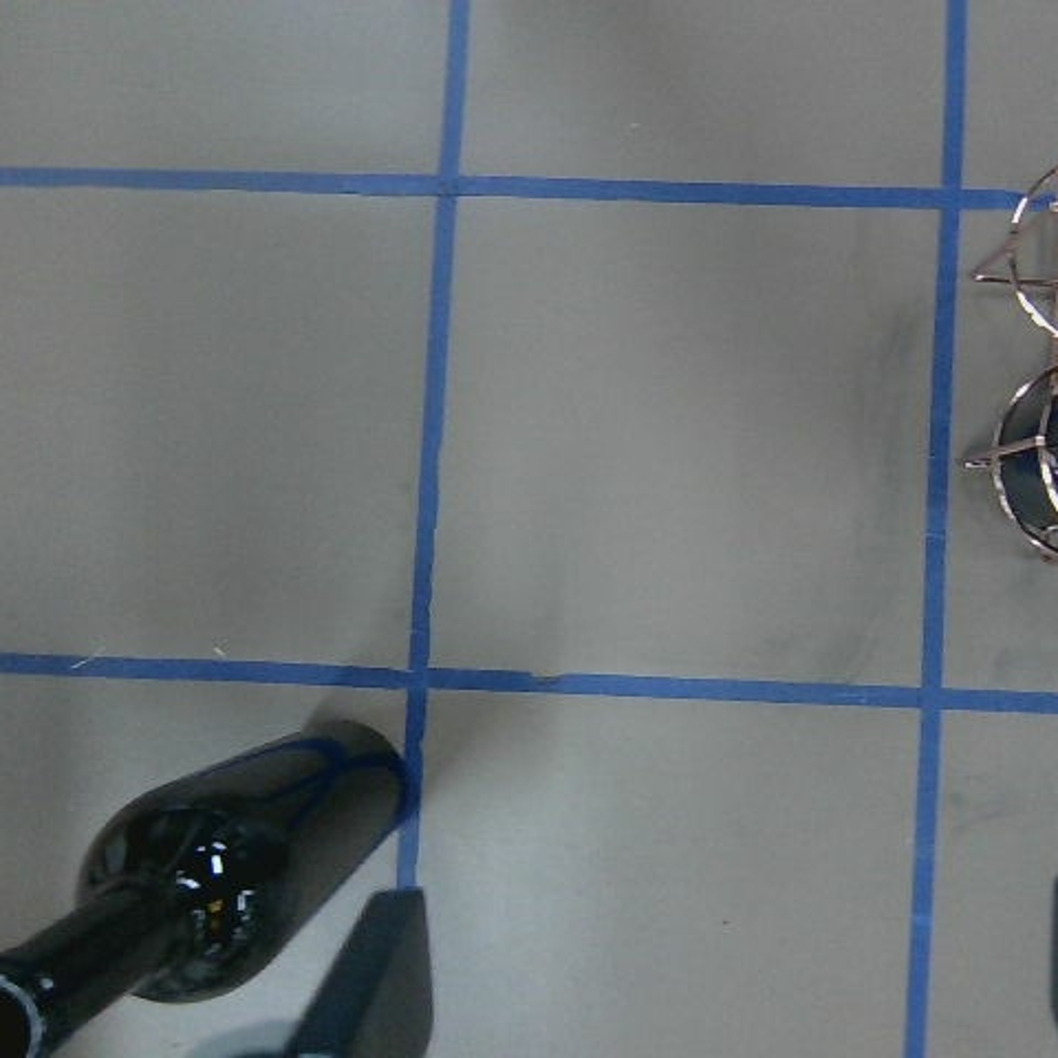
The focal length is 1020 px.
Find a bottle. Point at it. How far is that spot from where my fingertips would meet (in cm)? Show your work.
Where the fingertips would meet: at (734, 905), depth ~ 16.0 cm
Bottle: at (203, 876), depth ~ 32.0 cm
Ahead = object depth - fingertip depth = 32.0 - 16.0 = 16.0 cm
Right of the fingertips ~ -15.6 cm
Down from the fingertips ~ 5.1 cm
Distance = sqrt(ahead**2 + right**2 + down**2) = sqrt(16.0**2 + (-15.6)**2 + 5.1**2) = 22.9 cm
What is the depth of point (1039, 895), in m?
0.479
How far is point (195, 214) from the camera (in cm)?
49.8
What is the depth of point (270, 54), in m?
0.499
